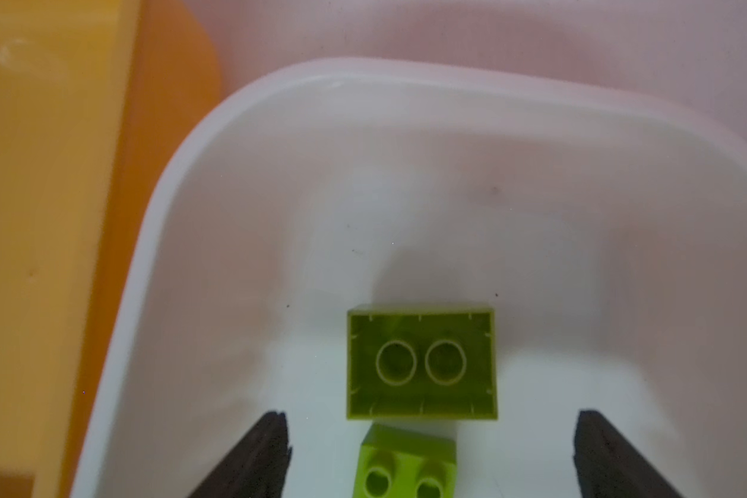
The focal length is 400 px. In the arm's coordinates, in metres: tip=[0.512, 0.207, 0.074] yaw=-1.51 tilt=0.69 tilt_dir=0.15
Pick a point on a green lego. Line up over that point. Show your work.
Green lego: pixel (407, 463)
Where the gripper would land: (429, 400)
Offset right in the picture ≈ -0.007 m
Offset up in the picture ≈ -0.019 m
Picture right, in the arm's axes = (cos(yaw), sin(yaw)) = (cos(-1.51), sin(-1.51)) = (0.061, -0.998)
Picture up, in the arm's axes = (-sin(yaw), cos(yaw)) = (0.998, 0.061)
Move = offset right × picture right + offset up × picture up = -0.007 × (0.061, -0.998) + (-0.019) × (0.998, 0.061) = (-0.019, 0.006) m
Target = tip + move = (0.512, 0.207) + (-0.019, 0.006) = (0.493, 0.213) m
Distance to move = √((-0.019)² + 0.006²) = 0.01992 m
Lined up before moving (within 0.02 m)? 0.01992 < 0.02, so yes
